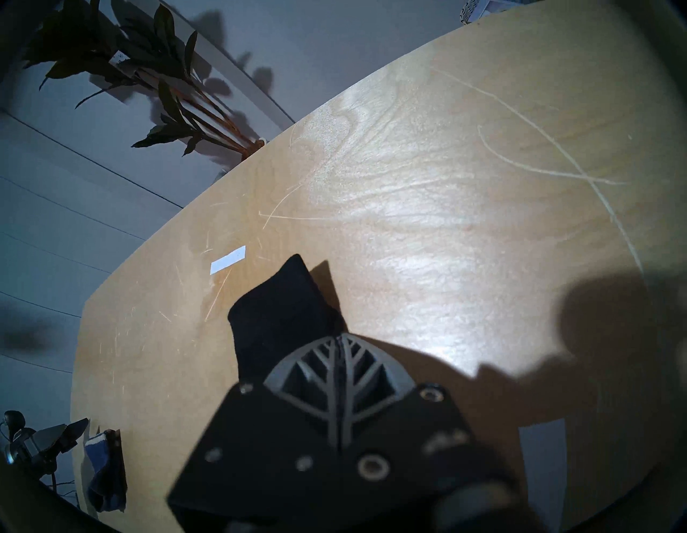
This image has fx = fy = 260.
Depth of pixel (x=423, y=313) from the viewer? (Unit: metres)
0.105 m.
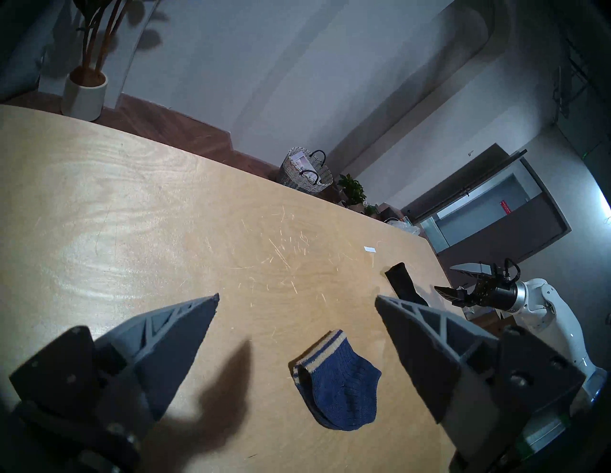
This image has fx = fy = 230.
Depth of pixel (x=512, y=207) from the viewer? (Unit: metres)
4.343 m.
